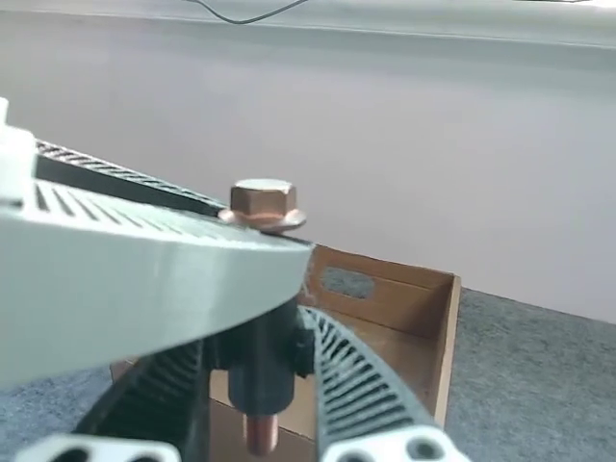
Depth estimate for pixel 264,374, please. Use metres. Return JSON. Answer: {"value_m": 0.109}
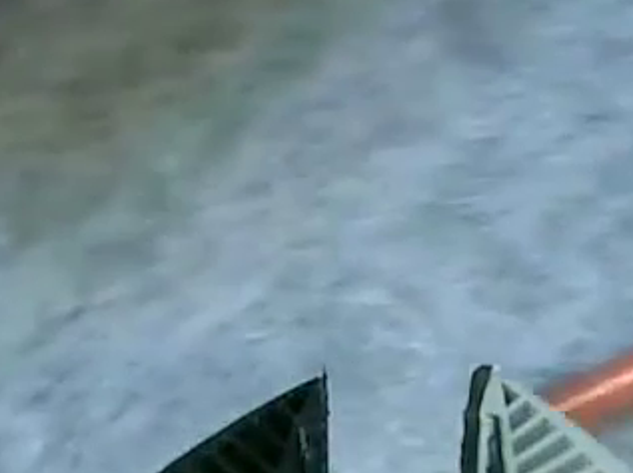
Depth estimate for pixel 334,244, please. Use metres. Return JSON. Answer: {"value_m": 0.142}
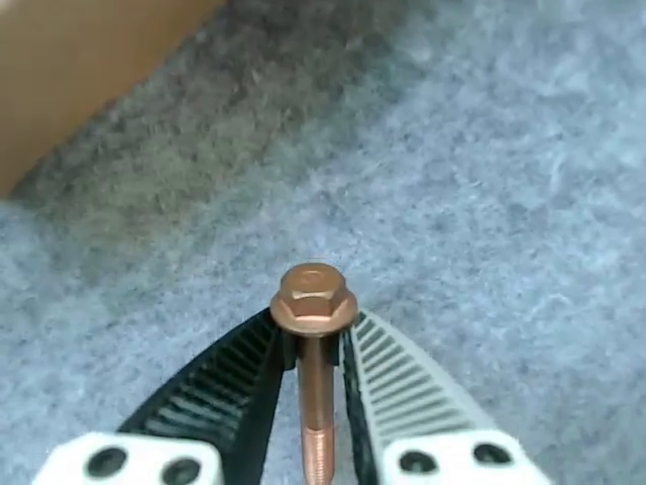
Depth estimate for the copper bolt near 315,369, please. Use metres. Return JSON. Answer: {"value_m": 0.113}
